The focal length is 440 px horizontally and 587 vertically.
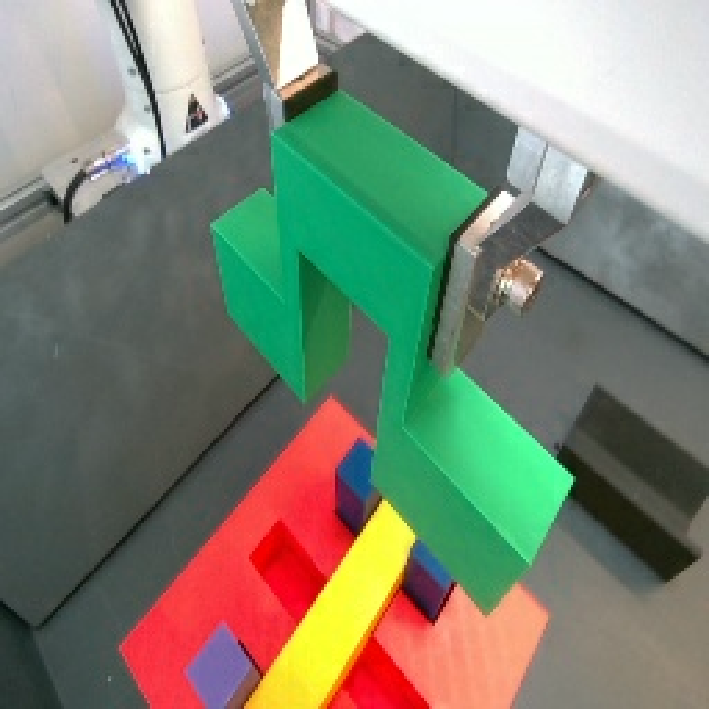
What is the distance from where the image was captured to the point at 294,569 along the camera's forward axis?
38.4 cm

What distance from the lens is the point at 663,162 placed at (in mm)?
60

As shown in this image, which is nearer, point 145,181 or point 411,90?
point 145,181

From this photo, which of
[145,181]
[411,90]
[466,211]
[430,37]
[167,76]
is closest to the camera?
[430,37]

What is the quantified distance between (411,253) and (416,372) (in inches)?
1.43

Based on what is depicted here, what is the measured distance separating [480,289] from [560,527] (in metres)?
0.37

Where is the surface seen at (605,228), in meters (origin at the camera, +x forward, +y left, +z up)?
(0.557, -0.335, 0.126)

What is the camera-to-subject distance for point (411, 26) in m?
0.08

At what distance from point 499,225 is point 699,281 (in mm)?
558

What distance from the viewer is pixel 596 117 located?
0.207 ft

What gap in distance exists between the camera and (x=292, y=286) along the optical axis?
175 millimetres

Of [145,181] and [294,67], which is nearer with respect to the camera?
[294,67]

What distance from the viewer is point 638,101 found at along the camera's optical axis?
58 mm

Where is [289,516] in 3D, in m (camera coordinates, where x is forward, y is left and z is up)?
(0.365, 0.048, -0.100)

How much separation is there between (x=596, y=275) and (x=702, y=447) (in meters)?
0.19

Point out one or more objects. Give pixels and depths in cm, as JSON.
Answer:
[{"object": "board", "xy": [264, 558], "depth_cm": 37.5}]

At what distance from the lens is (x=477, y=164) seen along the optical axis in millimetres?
641

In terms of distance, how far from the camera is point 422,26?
7.7cm
